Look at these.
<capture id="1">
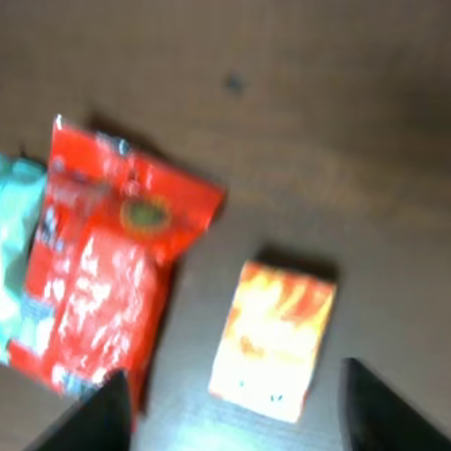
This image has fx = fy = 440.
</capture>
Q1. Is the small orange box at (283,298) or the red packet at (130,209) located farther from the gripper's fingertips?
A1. The red packet.

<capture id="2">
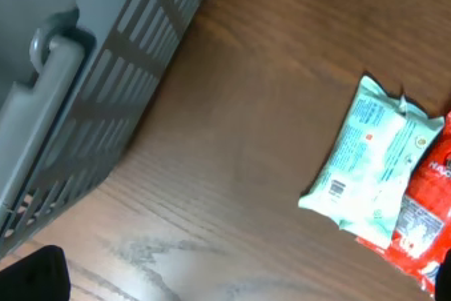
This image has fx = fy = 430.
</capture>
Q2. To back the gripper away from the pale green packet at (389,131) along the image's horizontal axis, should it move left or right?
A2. Left.

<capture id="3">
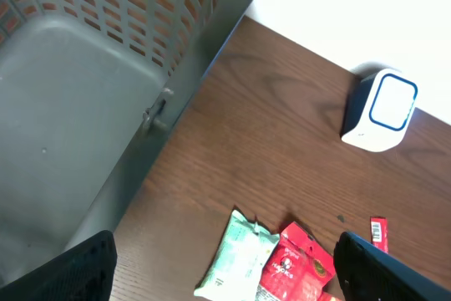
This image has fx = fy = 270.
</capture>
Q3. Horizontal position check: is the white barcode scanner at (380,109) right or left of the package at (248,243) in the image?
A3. Right.

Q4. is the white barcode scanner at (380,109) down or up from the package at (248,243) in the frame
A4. Up.

